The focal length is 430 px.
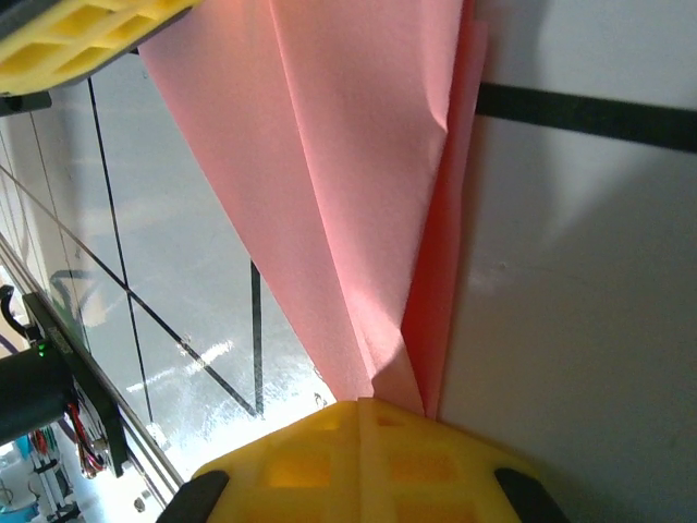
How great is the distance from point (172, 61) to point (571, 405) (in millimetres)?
111

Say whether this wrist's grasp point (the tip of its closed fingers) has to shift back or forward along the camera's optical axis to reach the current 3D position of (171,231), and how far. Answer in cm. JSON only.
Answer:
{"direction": "forward", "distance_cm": 4.7}

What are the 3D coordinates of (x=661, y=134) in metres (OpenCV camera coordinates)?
(0.033, -0.014, 0.045)

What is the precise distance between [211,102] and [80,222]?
6.28 inches

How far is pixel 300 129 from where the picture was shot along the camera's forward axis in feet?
0.261

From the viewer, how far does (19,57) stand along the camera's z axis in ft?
0.197

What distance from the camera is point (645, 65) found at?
0.145 ft

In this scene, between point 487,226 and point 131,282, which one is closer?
point 487,226

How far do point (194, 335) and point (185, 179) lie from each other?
5.8 cm

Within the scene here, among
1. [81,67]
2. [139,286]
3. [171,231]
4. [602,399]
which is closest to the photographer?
[602,399]

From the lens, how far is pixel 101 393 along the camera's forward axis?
0.297m

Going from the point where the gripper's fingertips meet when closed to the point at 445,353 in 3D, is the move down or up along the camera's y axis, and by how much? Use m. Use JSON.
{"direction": "up", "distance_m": 0.019}

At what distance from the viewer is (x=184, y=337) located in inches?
6.28

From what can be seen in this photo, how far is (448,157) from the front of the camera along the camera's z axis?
6.1 cm

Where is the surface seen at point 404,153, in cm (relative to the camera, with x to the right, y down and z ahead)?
(0.9, -1.7, 6.5)

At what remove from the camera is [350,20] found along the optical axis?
6.5cm

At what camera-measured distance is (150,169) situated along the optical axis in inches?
5.40

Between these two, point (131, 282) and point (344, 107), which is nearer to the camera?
point (344, 107)

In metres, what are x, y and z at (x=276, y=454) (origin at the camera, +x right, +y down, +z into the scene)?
(-0.012, 0.031, 0.070)

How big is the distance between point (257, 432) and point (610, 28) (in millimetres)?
134

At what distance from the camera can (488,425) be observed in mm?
72

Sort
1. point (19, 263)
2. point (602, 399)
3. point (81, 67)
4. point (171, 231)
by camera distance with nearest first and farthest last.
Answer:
point (602, 399), point (81, 67), point (171, 231), point (19, 263)

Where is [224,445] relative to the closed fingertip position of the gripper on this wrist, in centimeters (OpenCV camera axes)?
(-4.9, 3.3, 6.9)

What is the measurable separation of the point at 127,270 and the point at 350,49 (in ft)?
0.513

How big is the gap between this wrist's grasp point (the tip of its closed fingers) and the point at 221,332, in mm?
61

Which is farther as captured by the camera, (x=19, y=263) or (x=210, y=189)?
(x=19, y=263)
